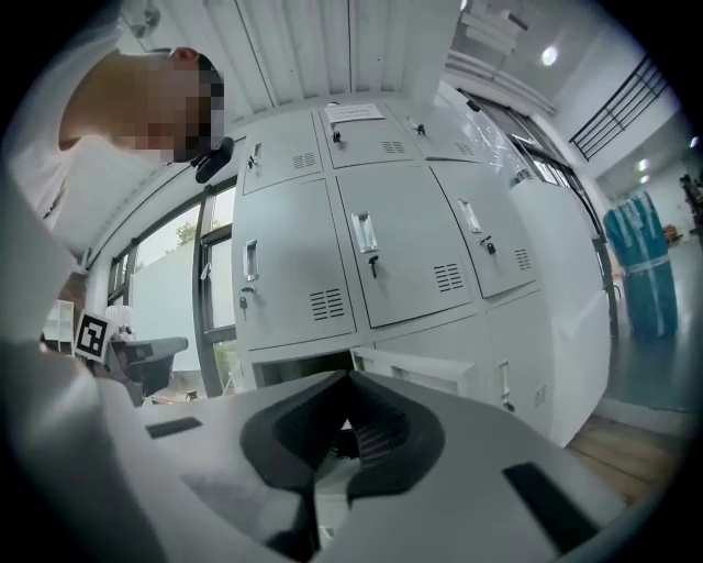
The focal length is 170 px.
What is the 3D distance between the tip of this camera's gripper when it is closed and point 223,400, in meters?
0.07

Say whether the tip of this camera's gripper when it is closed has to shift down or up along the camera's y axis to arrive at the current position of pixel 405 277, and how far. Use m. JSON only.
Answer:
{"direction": "up", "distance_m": 0.073}

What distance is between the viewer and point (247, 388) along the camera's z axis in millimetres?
320

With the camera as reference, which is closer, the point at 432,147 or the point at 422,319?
the point at 422,319

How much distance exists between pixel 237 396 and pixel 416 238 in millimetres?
408

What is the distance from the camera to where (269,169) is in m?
0.43

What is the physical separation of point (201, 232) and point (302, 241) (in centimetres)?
149.5

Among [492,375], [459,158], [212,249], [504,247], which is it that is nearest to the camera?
[492,375]

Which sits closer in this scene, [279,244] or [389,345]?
[389,345]

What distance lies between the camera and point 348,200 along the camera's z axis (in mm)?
394

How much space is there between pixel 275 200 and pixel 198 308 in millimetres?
1241

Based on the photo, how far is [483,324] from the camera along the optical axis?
0.33 m

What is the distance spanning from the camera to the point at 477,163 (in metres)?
0.42

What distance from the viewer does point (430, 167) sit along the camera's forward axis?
1.357ft

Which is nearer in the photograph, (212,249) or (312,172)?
(312,172)

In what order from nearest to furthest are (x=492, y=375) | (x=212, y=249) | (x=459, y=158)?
(x=492, y=375), (x=459, y=158), (x=212, y=249)

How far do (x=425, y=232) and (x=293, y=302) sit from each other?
0.35 metres

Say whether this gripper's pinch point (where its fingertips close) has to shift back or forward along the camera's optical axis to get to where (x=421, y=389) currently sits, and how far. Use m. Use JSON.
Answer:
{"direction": "back", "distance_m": 0.030}

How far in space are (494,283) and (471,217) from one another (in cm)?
18.7

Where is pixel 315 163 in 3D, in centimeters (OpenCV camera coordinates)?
(-10.7, -36.7, 42.3)

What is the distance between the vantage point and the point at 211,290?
112.4 centimetres

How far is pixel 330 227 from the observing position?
381mm

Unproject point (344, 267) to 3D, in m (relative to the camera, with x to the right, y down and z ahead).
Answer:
(-0.016, -0.041, 0.362)

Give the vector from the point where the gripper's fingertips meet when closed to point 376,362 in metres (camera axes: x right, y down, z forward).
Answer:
(0.045, 0.065, 0.138)

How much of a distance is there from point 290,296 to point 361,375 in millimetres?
295

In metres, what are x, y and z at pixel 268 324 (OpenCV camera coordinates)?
(-0.187, 0.086, 0.346)

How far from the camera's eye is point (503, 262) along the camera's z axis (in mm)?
350
